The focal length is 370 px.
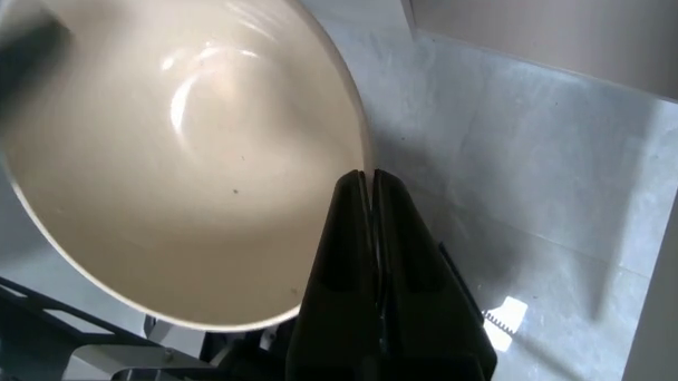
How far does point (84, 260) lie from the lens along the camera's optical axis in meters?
0.148

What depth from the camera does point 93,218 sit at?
0.522 ft

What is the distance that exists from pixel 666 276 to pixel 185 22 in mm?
597

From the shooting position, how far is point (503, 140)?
61.9cm

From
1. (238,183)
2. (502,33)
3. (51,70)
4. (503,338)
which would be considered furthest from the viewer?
(503,338)

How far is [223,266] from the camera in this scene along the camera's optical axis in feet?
0.567

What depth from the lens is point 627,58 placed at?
45.6 cm

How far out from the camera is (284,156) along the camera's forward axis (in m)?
0.184

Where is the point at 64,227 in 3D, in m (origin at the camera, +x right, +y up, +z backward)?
(-0.111, -0.015, -0.149)

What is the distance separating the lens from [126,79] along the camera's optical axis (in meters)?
0.168

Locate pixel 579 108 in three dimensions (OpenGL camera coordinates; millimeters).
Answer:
(385, 131, -581)

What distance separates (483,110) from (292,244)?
1.804 feet

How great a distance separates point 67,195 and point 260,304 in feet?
0.308

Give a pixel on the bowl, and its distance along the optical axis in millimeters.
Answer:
[187,158], 190 millimeters

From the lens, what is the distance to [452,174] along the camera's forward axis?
65.1cm

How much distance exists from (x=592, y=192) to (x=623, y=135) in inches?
3.87

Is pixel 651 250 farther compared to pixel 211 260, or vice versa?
pixel 651 250

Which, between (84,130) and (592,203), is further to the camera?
(592,203)
